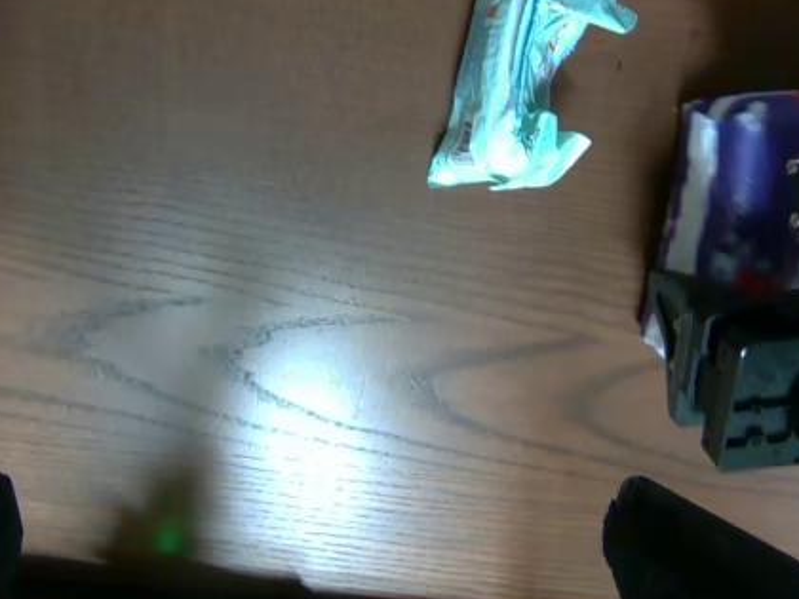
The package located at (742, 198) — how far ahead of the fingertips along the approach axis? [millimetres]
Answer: About 210 millimetres.
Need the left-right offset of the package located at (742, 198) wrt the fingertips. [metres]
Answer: Right: 0.206 metres.
